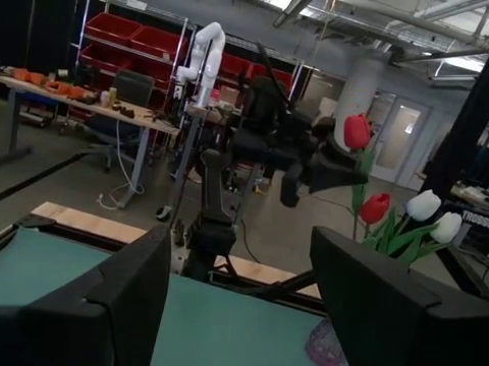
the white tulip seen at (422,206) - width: 5 cm.
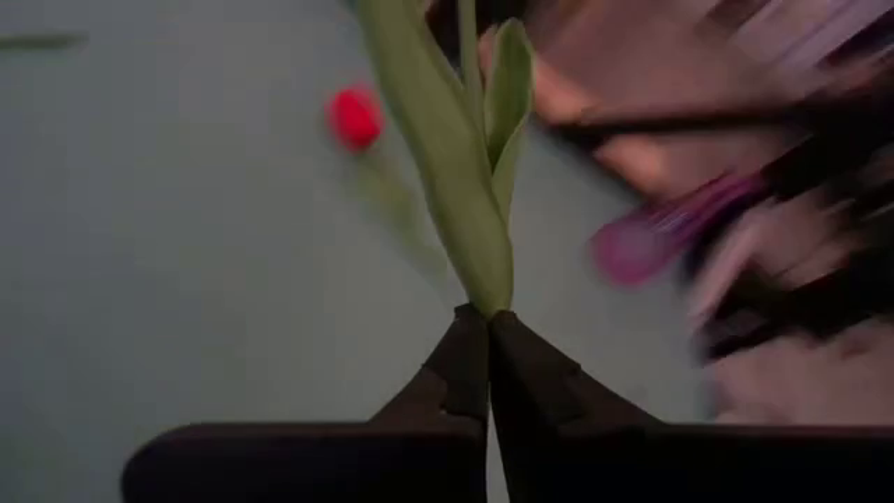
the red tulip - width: 4 cm.
